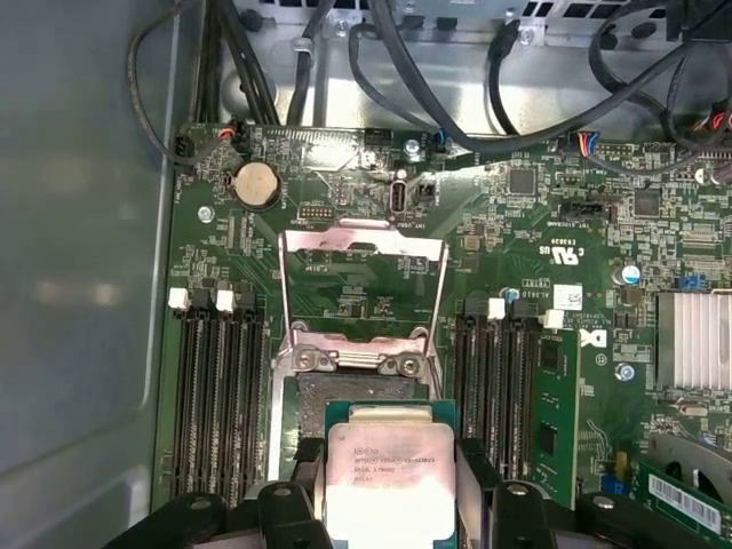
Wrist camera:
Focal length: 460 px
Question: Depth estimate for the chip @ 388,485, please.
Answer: Its depth is about 15.1 centimetres.

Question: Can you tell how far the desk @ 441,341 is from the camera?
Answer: I can't find the desk in this picture.

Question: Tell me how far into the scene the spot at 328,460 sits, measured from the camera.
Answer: Roughly 15.3 centimetres from the viewpoint.

